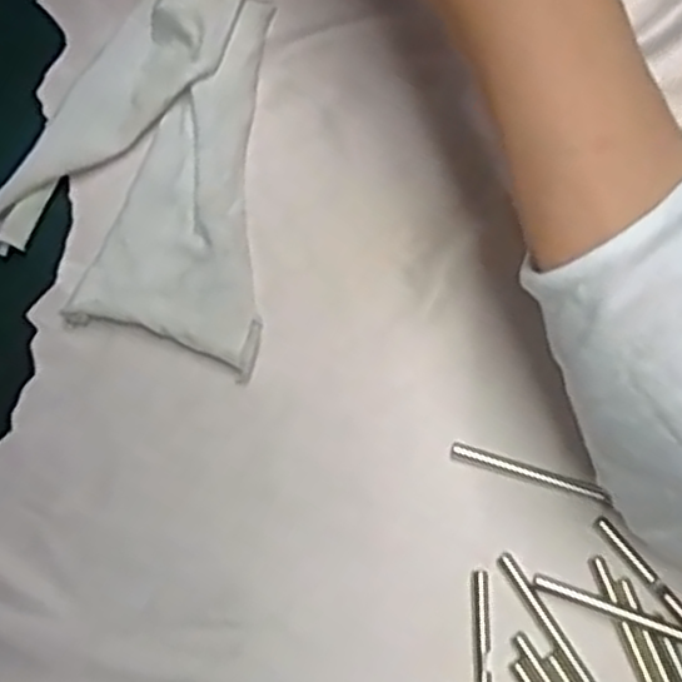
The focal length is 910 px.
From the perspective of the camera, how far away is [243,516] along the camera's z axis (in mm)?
290

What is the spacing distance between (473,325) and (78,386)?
0.130 metres

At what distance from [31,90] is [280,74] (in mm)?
86

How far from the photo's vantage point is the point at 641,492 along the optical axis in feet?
0.773

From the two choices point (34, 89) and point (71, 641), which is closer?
point (71, 641)

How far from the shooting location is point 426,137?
1.048 ft

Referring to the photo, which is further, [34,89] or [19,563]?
[34,89]

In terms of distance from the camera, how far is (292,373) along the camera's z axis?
30.0 cm

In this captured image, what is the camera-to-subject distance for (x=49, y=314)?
0.999 feet

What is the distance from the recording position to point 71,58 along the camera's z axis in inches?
12.94

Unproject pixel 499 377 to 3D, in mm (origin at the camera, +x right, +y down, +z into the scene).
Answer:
(53, 12, 302)

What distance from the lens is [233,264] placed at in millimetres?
305

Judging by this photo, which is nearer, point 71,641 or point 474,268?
point 71,641

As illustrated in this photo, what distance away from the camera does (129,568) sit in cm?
28.5

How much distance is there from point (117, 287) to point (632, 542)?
0.183 meters

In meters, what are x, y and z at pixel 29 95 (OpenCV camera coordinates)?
(-0.107, -0.085, 0.325)

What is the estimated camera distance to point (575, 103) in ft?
0.704

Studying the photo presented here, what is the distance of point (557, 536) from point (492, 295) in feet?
0.271

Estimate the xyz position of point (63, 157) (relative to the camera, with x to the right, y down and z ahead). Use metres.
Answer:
(-0.092, -0.061, 0.311)

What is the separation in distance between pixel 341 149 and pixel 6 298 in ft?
0.398

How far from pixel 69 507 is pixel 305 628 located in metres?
0.082
